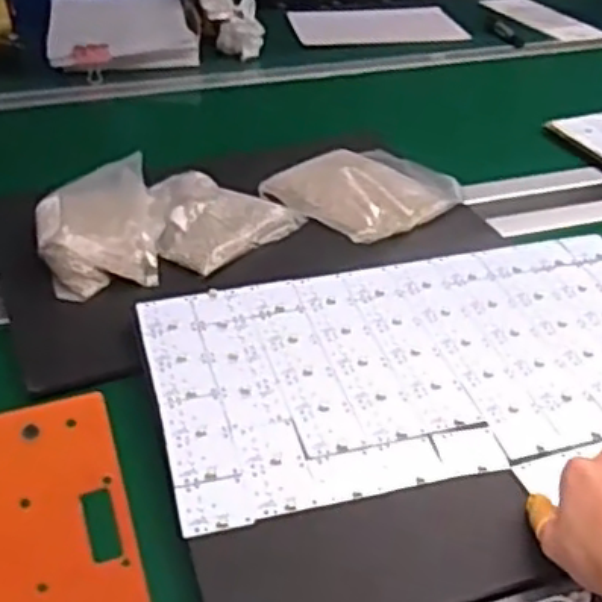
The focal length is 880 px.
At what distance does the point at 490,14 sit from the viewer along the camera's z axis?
4.944ft

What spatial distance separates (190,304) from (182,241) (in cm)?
10.6

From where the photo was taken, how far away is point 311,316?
0.776 meters

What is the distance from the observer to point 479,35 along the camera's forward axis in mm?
1448

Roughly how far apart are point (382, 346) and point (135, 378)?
7.98 inches

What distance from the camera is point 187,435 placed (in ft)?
2.166

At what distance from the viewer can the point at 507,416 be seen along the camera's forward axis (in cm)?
67.2

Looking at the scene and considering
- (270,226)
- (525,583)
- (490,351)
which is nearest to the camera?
(525,583)

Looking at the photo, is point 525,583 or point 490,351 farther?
point 490,351

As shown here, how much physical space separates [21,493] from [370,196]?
24.03 inches

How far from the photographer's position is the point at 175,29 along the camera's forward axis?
139.7cm

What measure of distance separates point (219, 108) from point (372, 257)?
587 millimetres

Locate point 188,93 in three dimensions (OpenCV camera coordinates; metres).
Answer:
(-0.167, -0.314, 1.351)

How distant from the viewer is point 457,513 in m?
0.602

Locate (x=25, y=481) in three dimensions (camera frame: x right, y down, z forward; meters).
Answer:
(-0.115, 0.076, 0.383)

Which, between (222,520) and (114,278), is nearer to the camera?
(222,520)

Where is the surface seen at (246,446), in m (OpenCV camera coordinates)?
(-0.039, 0.106, 0.649)

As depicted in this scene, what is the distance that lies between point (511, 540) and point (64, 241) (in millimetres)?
481

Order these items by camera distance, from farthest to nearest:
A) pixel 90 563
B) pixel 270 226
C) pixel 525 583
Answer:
pixel 270 226, pixel 525 583, pixel 90 563

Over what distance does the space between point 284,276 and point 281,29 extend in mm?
706

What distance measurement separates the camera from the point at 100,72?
1297 millimetres

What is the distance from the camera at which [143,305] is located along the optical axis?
78.4cm

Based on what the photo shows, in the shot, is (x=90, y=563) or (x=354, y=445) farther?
(x=354, y=445)
